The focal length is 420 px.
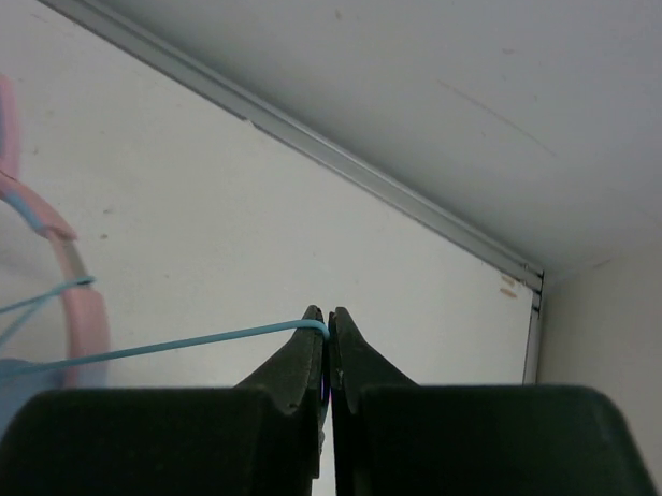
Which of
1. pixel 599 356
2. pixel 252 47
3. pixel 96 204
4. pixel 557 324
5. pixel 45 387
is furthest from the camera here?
pixel 557 324

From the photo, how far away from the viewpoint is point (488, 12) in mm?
404

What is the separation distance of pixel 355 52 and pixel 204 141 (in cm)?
19.9

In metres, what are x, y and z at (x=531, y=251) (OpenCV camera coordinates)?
(0.310, 0.006, 0.657)

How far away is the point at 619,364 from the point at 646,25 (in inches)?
15.27

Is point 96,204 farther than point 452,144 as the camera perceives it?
No

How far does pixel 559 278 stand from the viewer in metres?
0.67

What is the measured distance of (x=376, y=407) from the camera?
0.04m

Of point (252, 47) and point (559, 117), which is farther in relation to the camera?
point (252, 47)

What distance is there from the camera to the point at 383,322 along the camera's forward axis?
1.651 feet

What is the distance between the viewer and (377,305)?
1.669 feet

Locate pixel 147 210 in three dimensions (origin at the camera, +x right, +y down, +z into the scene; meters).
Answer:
(-0.188, -0.038, 0.434)

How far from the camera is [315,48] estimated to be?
0.50 metres

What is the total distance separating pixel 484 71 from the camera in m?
0.45

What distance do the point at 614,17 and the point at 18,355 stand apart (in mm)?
590

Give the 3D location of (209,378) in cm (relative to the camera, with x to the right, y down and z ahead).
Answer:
(-11.7, 12.5, 40.6)

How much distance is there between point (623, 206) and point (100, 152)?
616 mm

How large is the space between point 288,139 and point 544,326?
18.76 inches

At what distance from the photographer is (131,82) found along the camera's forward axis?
18.64 inches

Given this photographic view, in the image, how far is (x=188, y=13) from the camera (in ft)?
1.66

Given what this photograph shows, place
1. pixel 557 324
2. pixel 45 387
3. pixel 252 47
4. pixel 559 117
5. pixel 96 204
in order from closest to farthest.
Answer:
pixel 45 387 < pixel 96 204 < pixel 559 117 < pixel 252 47 < pixel 557 324

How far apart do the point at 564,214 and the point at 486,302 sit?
16.0 centimetres
